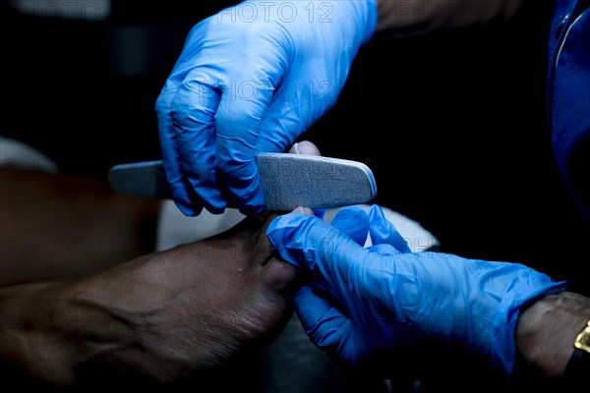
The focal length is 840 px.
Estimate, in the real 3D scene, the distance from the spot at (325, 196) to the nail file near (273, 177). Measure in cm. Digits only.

4.3

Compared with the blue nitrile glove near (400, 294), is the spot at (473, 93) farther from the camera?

yes

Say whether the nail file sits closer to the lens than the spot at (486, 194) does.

yes

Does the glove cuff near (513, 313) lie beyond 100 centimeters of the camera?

no

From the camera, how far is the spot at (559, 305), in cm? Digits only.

53.8

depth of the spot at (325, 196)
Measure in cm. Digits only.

58.3

